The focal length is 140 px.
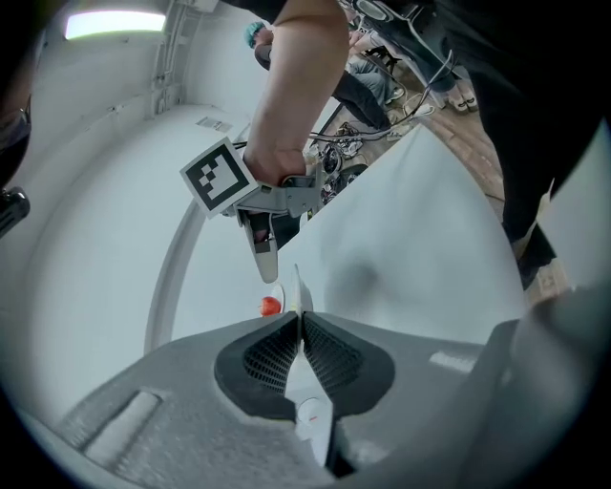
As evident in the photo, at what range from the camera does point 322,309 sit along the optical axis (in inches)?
13.03

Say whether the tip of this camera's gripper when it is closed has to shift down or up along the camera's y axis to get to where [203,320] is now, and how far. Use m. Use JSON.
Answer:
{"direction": "down", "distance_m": 0.570}

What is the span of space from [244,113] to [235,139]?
3.350 feet

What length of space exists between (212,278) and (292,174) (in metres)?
1.25

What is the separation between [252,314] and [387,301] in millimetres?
1225

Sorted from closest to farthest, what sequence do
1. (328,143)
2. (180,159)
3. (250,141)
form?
(250,141) → (180,159) → (328,143)

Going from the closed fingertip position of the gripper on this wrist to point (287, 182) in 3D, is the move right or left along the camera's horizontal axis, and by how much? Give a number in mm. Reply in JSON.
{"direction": "left", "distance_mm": 29}

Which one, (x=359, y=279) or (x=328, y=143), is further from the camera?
(x=328, y=143)

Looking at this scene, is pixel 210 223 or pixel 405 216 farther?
pixel 210 223

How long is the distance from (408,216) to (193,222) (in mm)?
1558

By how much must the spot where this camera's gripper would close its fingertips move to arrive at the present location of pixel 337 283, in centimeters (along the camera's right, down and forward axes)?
(6.7, 4.2, 20.3)

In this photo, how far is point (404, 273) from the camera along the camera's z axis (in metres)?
0.19

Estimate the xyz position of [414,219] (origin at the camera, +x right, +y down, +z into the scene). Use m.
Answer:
(0.175, -0.035, 0.195)

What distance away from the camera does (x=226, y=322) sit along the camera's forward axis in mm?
1003

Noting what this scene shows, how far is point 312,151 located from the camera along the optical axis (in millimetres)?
2489

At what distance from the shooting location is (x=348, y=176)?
1.39 meters

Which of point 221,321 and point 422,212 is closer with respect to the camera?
point 422,212

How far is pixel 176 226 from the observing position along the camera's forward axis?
975mm

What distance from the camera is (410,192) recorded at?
0.679ft

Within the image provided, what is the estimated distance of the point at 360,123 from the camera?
1.44 metres

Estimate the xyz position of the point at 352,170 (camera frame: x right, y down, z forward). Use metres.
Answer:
(0.499, -0.729, 1.361)

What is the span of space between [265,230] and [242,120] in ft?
10.79

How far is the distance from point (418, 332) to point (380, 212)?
0.691 ft

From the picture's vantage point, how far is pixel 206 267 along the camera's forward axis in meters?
1.09

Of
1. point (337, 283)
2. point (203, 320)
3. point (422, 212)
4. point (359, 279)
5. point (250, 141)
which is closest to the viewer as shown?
point (250, 141)

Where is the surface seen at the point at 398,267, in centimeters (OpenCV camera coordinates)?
(14.9, 4.3, 20.3)

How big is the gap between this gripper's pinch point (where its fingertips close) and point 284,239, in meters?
0.14
